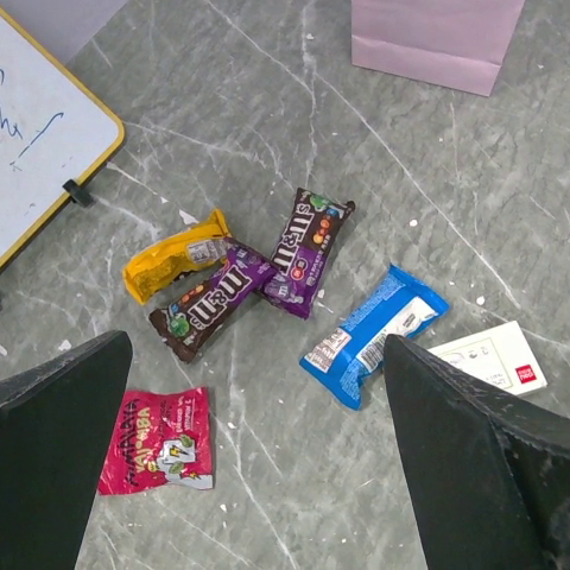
Operator: How far do I need to slide sideways to line up with the pink packet at [156, 439] (centimeters)? Return JSON. Count right as positive.
Robot: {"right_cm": -10.4}
Operator: How far off is the blue-white bar at [373, 333] from whoever took this picture (centimeters)? Return JSON.
Robot: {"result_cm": 38.7}
Operator: Left or right of the claw is the blue-white bar at [373, 333]? Return JSON.
Robot: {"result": "right"}
